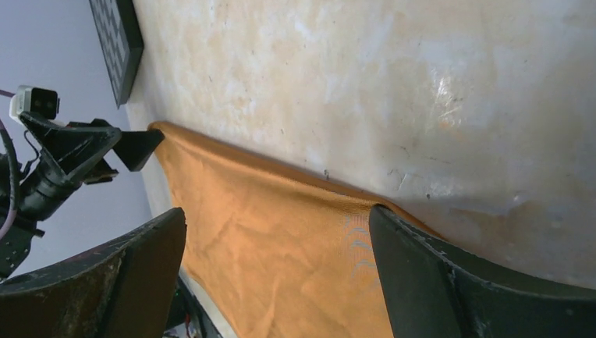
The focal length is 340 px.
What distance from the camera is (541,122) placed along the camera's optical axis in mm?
91

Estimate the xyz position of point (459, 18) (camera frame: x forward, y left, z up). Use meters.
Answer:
(0.102, -0.049, 0.045)

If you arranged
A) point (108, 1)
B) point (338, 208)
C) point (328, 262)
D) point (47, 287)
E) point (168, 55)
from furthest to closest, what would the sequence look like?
1. point (108, 1)
2. point (168, 55)
3. point (328, 262)
4. point (338, 208)
5. point (47, 287)

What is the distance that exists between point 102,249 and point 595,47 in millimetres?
136

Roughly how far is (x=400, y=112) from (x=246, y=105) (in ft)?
0.436

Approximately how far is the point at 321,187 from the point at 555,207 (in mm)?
102

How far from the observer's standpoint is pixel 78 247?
79.6cm

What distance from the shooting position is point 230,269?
0.361 m

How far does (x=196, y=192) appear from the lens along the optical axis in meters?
0.398

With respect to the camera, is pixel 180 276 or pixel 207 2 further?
pixel 180 276

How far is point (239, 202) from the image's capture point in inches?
11.36

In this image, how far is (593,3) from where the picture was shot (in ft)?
0.255

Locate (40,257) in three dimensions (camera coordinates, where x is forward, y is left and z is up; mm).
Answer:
(755, 599, -205)

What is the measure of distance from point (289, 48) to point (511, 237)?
0.131 meters

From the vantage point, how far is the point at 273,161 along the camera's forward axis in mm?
223

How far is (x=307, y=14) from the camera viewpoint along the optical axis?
0.158 metres

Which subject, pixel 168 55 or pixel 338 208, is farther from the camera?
pixel 168 55

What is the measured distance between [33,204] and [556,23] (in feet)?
1.818

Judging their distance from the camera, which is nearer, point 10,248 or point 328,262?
point 328,262

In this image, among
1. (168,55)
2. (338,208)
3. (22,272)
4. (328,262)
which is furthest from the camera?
(22,272)

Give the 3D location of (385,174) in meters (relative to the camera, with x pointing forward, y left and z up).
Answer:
(0.143, -0.037, -0.002)

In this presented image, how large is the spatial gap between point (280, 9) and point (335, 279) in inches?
5.93

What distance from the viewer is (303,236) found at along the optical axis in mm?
212
